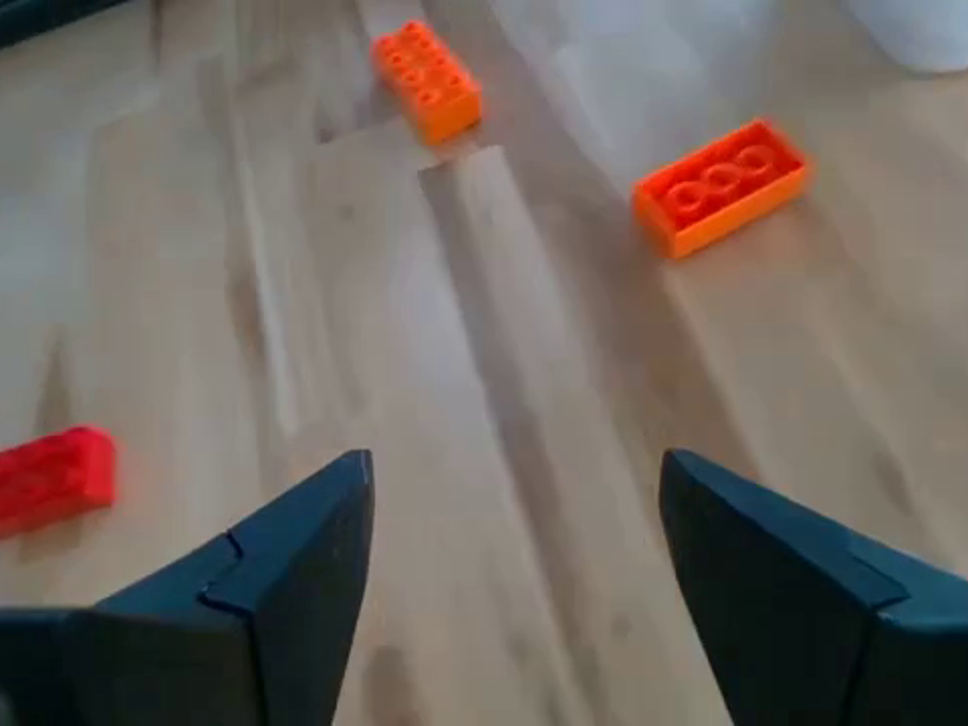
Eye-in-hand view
Operator: Quick check: width of the small orange block at pixel (716, 190), in cm? Number only.
Robot: 3.7
Operator: From end to end, how long is the small orange block at pixel (716, 190), in cm? Number only.
Robot: 6.6
Operator: how far away is the small orange block at pixel (716, 190) from the red block at pixel (27, 487)
(in cm) Number only.
Robot: 30.6
